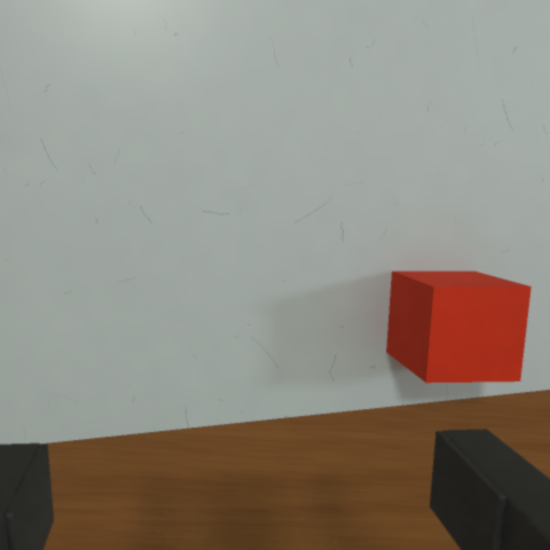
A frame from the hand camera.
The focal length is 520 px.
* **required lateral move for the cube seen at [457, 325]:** right
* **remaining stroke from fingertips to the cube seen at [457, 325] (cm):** 12.7
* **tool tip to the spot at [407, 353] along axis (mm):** 145
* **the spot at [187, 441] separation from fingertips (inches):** 7.4
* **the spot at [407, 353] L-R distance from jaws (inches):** right by 3.8
